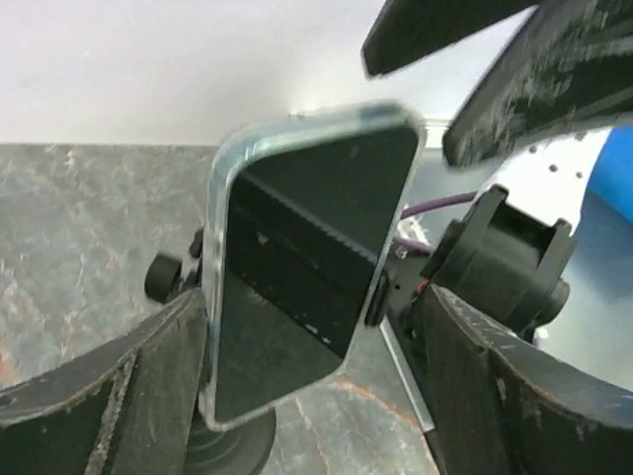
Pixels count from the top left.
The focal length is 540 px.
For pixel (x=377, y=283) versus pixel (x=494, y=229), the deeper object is pixel (x=494, y=229).
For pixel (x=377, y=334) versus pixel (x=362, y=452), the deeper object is pixel (x=377, y=334).
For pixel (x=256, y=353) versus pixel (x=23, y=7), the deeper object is pixel (x=23, y=7).
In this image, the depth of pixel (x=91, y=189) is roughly 0.470 m.
